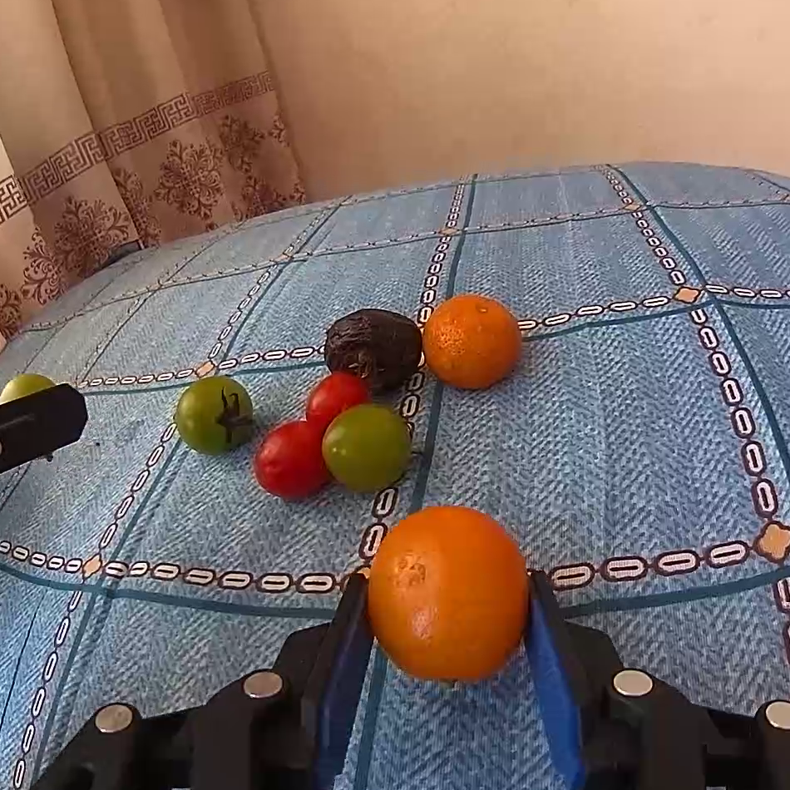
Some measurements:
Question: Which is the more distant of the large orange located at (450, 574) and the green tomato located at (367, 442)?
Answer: the green tomato

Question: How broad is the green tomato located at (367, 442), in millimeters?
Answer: 29 millimeters

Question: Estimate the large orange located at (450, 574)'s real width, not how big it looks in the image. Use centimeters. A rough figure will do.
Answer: 3 centimeters

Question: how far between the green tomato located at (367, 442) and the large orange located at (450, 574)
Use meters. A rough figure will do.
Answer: 0.07 meters

